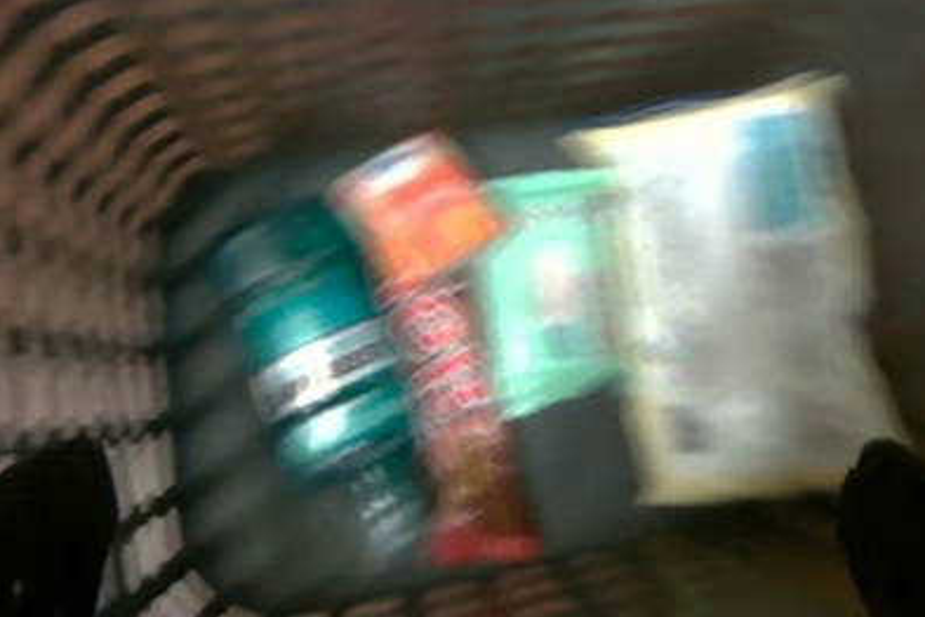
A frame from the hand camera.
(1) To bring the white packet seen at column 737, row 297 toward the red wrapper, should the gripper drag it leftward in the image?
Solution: yes
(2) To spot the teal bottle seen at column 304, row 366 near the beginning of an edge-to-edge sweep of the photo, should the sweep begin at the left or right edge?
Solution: left
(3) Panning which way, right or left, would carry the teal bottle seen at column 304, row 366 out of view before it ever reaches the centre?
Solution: right
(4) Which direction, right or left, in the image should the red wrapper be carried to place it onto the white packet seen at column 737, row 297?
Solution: right
